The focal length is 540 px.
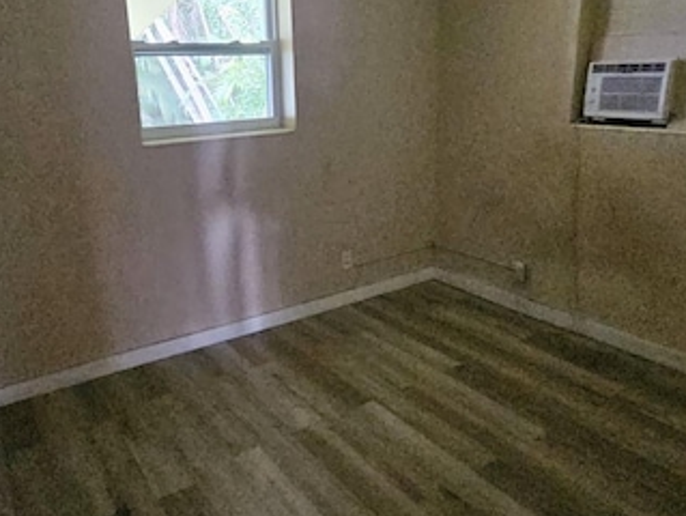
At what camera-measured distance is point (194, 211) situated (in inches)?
106

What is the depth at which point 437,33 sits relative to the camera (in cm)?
340

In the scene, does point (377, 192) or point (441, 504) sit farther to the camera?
point (377, 192)

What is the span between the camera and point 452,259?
12.2ft

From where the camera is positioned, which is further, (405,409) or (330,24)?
(330,24)

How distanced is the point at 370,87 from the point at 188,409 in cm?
206

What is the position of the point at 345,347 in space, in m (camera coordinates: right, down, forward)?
(-0.01, 0.46, 2.90)

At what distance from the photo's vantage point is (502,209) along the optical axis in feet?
10.9

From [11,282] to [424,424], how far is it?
186 centimetres

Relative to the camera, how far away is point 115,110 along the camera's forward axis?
7.63 feet

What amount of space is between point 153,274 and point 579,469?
200 cm

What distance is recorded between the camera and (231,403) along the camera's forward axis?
2.39 m

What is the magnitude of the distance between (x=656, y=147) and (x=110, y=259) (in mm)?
2573

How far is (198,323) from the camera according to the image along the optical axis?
2.86m

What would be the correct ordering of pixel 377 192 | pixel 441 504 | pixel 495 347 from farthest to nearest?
pixel 377 192 > pixel 495 347 > pixel 441 504

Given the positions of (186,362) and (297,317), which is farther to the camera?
(297,317)

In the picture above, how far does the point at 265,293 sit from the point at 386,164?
1.11 m

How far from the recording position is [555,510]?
185 centimetres

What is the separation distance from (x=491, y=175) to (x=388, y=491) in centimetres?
205

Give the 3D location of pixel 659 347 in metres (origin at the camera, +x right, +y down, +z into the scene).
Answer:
(1.48, 0.41, 2.73)

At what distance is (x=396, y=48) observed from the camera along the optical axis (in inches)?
127

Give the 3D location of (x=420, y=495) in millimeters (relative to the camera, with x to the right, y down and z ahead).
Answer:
(246, 795, 1892)

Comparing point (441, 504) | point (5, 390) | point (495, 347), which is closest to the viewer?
point (441, 504)
